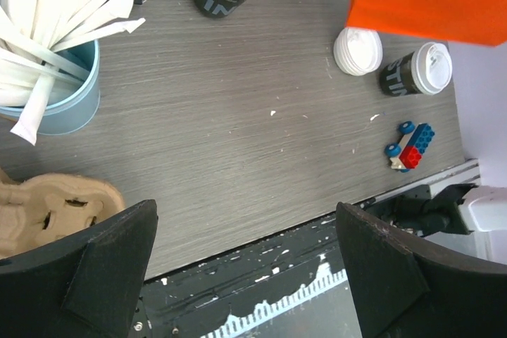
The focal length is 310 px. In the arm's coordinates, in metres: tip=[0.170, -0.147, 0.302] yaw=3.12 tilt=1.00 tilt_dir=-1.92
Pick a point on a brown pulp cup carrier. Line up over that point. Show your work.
Brown pulp cup carrier: pixel (13, 216)
Where the gripper would land: (149, 193)
Gap right in the picture ≈ -0.135 m
Gap up in the picture ≈ -0.019 m
Picture right, in the arm's axes = (cos(yaw), sin(yaw)) = (cos(3.12), sin(3.12)) = (-1.000, 0.022)
Picture up, in the arm's axes = (-sin(yaw), cos(yaw)) = (-0.022, -1.000)
Move = gap right × picture right + gap up × picture up = -0.135 × (-1.000, 0.022) + (-0.019) × (-0.022, -1.000) = (0.135, 0.016) m
New position = tip + move = (0.170, -0.147) + (0.135, 0.016) = (0.305, -0.131) m
Length of the move = √(0.135² + 0.016²) = 0.136 m
Already lined up (within 0.02 m)? 0.136 ≥ 0.02, so no
